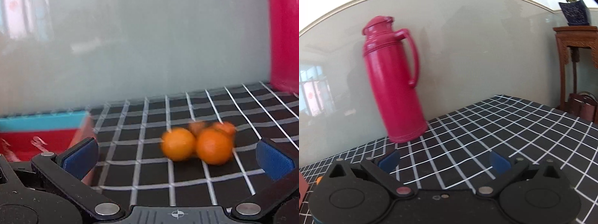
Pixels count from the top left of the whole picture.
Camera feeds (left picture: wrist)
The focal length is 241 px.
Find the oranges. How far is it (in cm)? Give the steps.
Location: (197, 144)
Opposite edges: (162, 141), (233, 144)
Size in pixels = sqrt((233 - 162)^2 + (144 - 141)^2) = 71 px
Physical size: about 8.0 cm
Depth = focal length * physical size / size in pixels = 241 * 8.0 / 71 = 27.2 cm
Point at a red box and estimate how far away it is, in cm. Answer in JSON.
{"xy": [26, 142], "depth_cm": 29.2}
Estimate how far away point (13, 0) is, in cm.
42.6
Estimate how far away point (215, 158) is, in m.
0.247
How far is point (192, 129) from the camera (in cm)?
29.3
